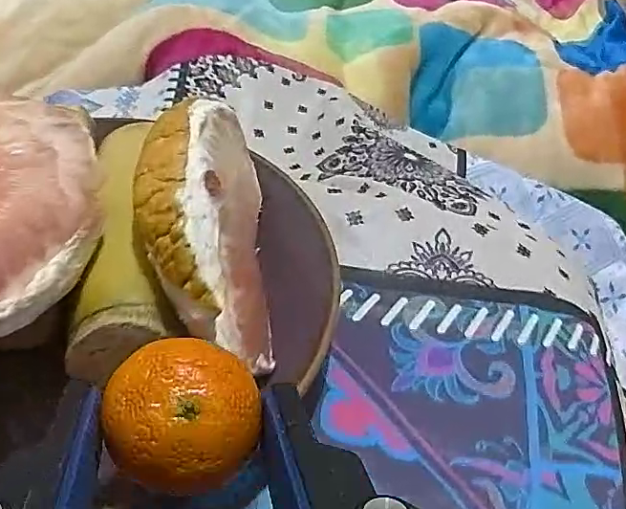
(1) quick q: pixel (290, 387) farther from cam than the brown plate at (301, 235)? Yes or no?
Solution: No
(2) Identify whichever of pixel (361, 199) and pixel (142, 111) lies farther from the camera.
Solution: Farther: pixel (142, 111)
(3) Which is closest to the camera between pixel (80, 65) and pixel (118, 172)?
Solution: Pixel (118, 172) is closest.
(4) Depth reading at pixel (557, 168) (m)?
Solution: Roughly 0.415 m from the viewpoint.
